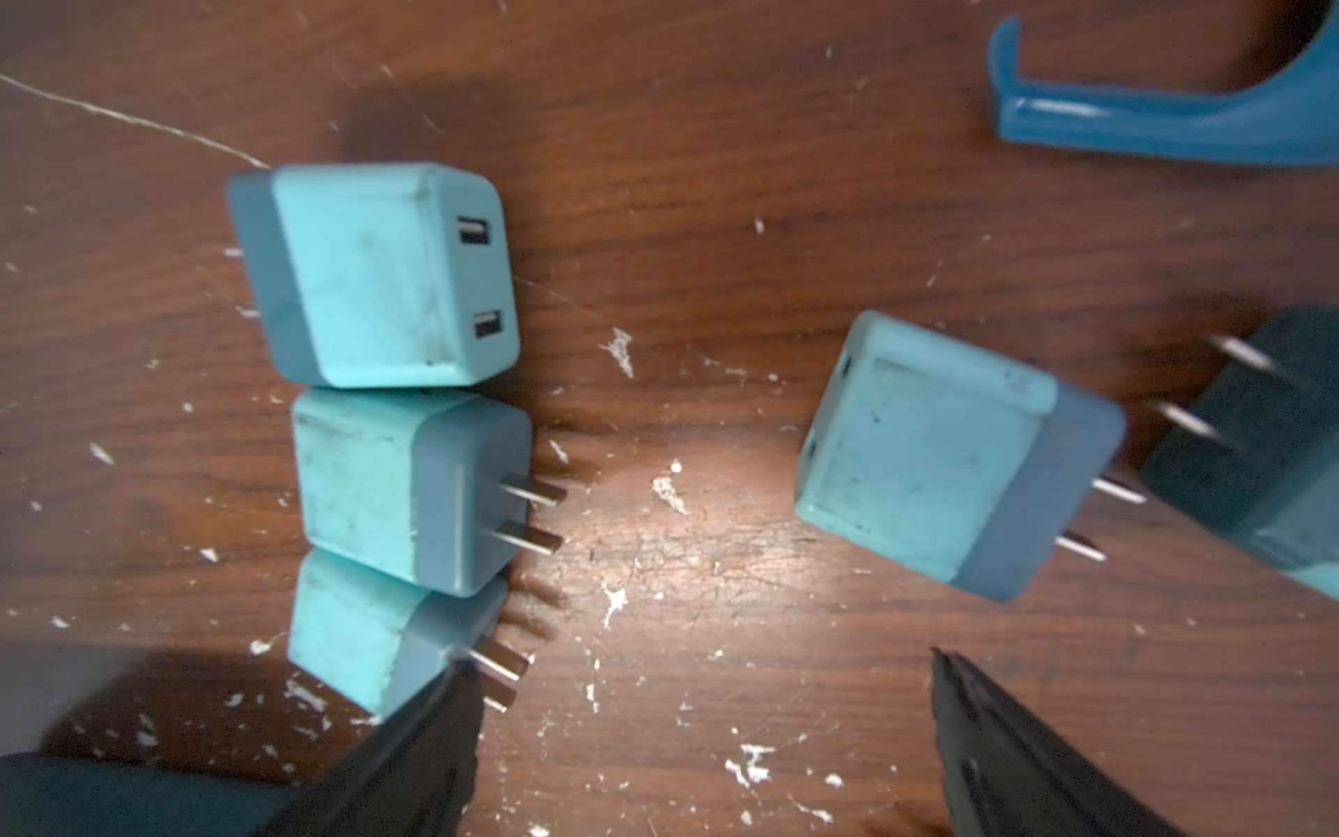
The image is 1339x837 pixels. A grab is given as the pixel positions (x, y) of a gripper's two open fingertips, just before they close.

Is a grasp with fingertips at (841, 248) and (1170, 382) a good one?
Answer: No

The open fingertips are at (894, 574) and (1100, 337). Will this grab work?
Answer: Yes

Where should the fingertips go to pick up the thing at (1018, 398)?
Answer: [[822, 592], [1075, 234]]

